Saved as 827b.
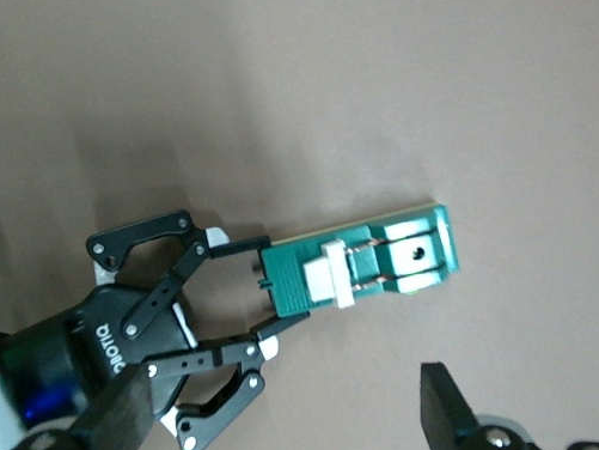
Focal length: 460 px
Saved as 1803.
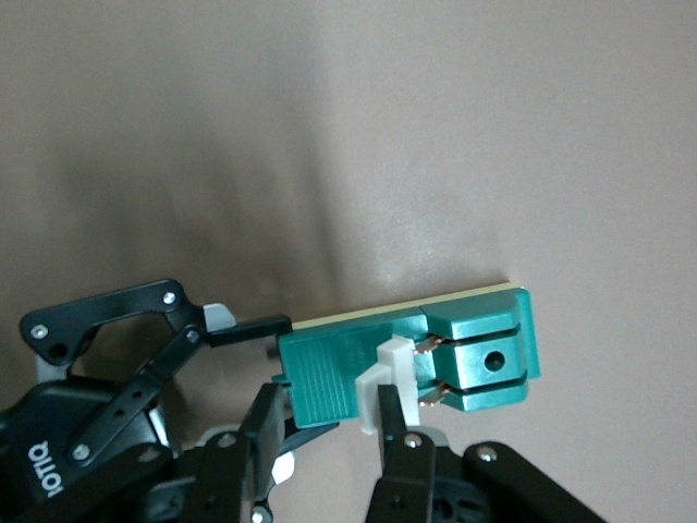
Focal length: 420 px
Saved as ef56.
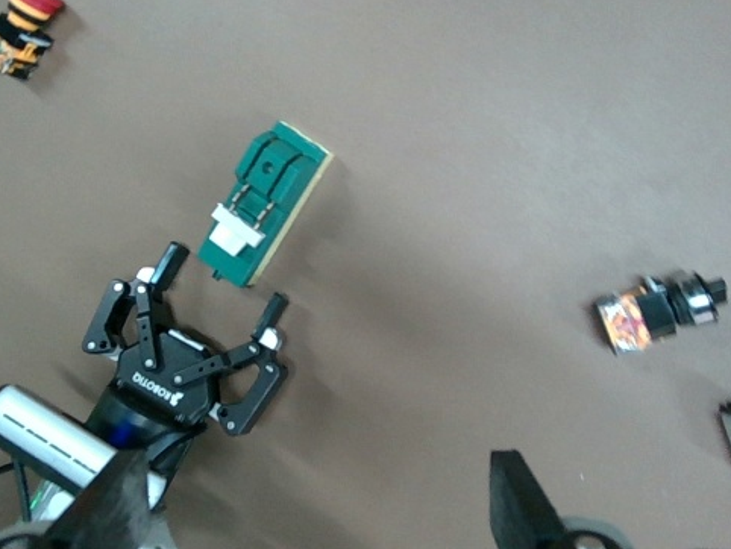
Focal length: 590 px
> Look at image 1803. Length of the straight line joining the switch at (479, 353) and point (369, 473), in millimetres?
That's roughly 102 mm.
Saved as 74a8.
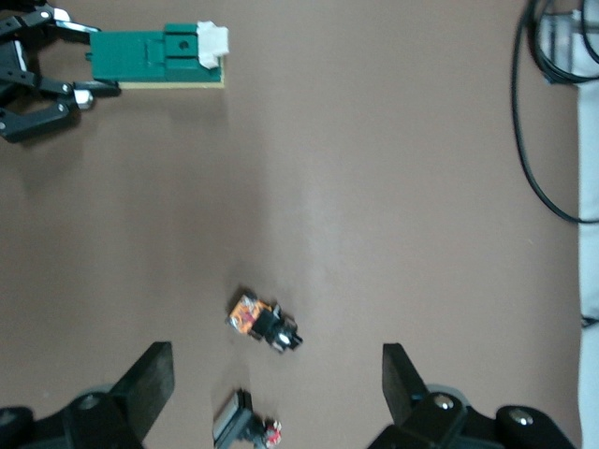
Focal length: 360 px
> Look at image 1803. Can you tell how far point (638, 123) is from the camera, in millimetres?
216 mm, roughly.
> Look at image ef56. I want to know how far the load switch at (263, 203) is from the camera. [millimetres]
Depth: 421 mm.
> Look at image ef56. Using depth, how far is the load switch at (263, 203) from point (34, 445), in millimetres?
approx 216 mm
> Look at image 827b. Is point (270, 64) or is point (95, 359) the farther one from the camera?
My answer is point (270, 64).
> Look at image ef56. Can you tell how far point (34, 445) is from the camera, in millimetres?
It's 368 mm away.
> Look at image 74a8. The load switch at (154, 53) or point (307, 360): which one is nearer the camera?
Closer: the load switch at (154, 53)
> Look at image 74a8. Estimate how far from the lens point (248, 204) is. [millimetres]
It's roughly 381 mm from the lens.
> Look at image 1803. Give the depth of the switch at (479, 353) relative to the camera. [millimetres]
I'd say 175 mm.
